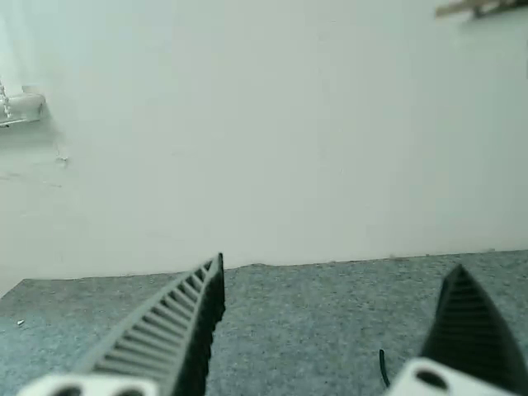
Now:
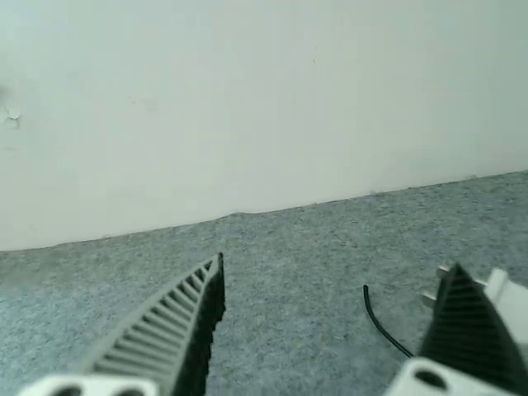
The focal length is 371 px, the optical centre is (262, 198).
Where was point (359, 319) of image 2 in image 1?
[373, 384]
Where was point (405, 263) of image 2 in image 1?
[421, 331]
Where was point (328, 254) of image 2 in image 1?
[345, 314]
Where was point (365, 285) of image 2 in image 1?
[381, 350]
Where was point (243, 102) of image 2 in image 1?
[274, 161]
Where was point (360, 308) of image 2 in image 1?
[375, 373]
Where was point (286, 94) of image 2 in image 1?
[314, 157]
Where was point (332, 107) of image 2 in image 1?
[357, 172]
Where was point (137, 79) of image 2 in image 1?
[180, 133]
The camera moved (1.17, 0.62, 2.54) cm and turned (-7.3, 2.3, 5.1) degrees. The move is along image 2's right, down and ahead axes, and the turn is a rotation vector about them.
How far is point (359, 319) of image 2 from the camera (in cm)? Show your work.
In image 1: (373, 384)
Lens distortion: small
Without the rotation = (373, 384) rotated by (7.3, -2.3, -5.1) degrees = (365, 317)
Parallax in x = 365 - 359 = 6 px, too small to triangulate
Estimated depth: about 31.5 cm
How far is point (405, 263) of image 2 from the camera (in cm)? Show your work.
In image 1: (421, 331)
Lens distortion: small
Without the rotation = (421, 331) rotated by (7.3, -2.3, -5.1) degrees = (407, 265)
Parallax in x = 407 - 405 = 2 px, too small to triangulate
Estimated depth: about 36.4 cm
